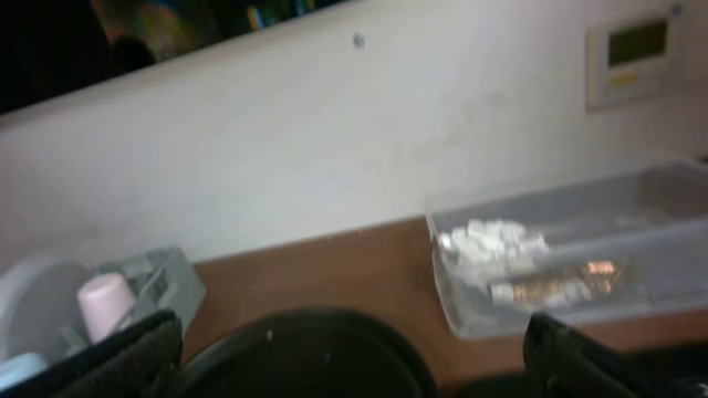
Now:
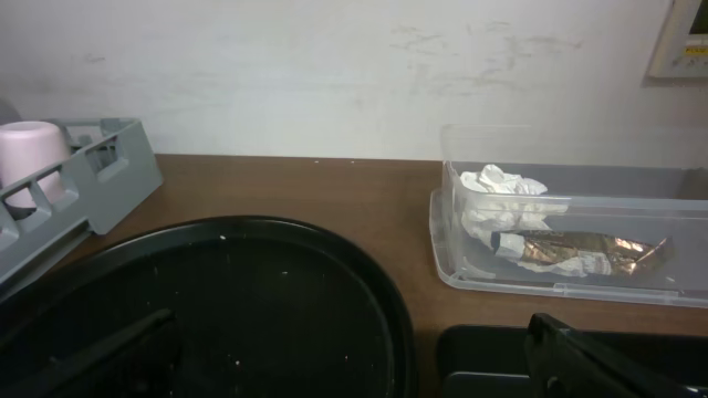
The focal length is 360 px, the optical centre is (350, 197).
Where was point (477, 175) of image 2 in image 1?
[464, 232]
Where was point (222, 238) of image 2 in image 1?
[270, 336]
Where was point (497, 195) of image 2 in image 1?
[475, 265]
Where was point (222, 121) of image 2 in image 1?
[243, 224]
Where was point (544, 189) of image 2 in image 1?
[524, 231]
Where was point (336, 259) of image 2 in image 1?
[366, 334]
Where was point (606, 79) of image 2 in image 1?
[555, 115]
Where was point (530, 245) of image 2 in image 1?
[518, 292]
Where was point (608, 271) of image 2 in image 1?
[589, 297]
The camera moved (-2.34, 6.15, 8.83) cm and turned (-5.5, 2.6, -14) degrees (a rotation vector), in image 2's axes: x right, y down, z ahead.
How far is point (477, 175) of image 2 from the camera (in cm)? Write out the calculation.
In image 1: (464, 232)
Lens distortion: small
Without the rotation = (464, 232) rotated by (5.5, -2.6, 14) degrees = (438, 221)
Parallax in y = 221 − 175 = 46 px
Pixels from centre = 221 − 197 = 24 px
Depth = (focal length × move down − pixels from centre × move ahead) / parallax = (360 × 6.15 − 24 × 8.83) / 46 = (2214 − 211.92) / 46 = 2002.08 / 46 = 43.5 cm
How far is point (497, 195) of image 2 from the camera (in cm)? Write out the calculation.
In image 1: (475, 265)
Lens distortion: small
Without the rotation = (475, 265) rotated by (5.5, -2.6, 14) degrees = (440, 255)
Parallax in y = 255 − 195 = 60 px
Pixels from centre = 255 − 197 = 58 px
Depth = (focal length × move down − pixels from centre × move ahead) / parallax = (360 × 6.15 − 58 × 8.83) / 60 = (2214 − 512.14) / 60 = 1701.86 / 60 = 28.4 cm
